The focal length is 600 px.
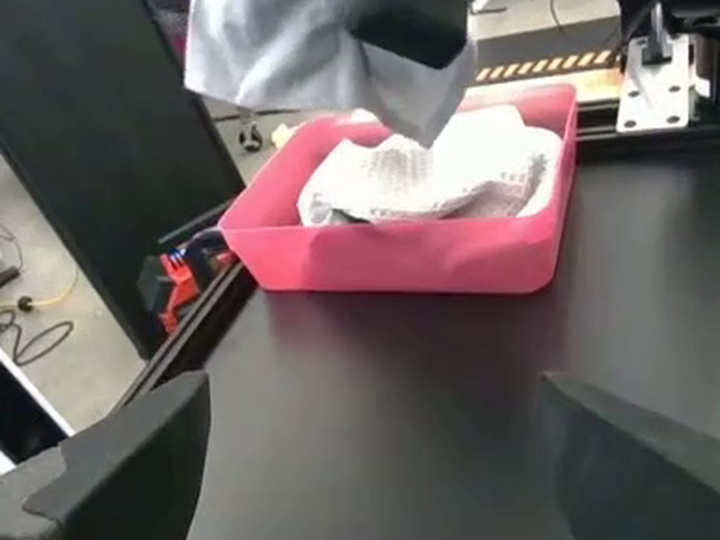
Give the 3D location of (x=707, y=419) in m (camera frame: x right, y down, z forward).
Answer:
(0.170, 0.074, 0.303)

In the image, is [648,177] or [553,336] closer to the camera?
[553,336]

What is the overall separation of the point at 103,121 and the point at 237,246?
1.251 metres

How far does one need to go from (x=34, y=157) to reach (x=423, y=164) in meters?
1.298

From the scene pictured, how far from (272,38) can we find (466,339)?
8.59 inches

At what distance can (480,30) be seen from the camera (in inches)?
129.84

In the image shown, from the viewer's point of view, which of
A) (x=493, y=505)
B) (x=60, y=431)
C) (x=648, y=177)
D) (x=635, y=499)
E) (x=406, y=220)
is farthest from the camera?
(x=60, y=431)

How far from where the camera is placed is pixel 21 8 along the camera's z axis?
1340 millimetres

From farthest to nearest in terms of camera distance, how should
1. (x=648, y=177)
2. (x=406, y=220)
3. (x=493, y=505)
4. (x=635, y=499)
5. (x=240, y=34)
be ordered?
1. (x=648, y=177)
2. (x=406, y=220)
3. (x=240, y=34)
4. (x=493, y=505)
5. (x=635, y=499)

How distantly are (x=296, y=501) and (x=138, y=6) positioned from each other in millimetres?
1579

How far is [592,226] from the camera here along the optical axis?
444 mm

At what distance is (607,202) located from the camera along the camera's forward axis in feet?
1.515

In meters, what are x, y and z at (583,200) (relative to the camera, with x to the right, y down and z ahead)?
(0.168, -0.053, 0.470)

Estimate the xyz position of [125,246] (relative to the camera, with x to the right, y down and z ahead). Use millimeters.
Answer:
(-648, -64, 1624)

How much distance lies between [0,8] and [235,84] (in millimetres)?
1285

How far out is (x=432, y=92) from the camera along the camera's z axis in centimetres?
35.0

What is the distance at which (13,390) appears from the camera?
3.954 feet

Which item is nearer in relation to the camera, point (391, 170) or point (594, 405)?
point (594, 405)

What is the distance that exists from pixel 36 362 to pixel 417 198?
2113 millimetres

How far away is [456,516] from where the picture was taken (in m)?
0.299

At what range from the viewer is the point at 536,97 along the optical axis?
48.9 cm

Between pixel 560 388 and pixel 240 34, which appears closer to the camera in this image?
pixel 560 388

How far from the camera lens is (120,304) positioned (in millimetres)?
1640
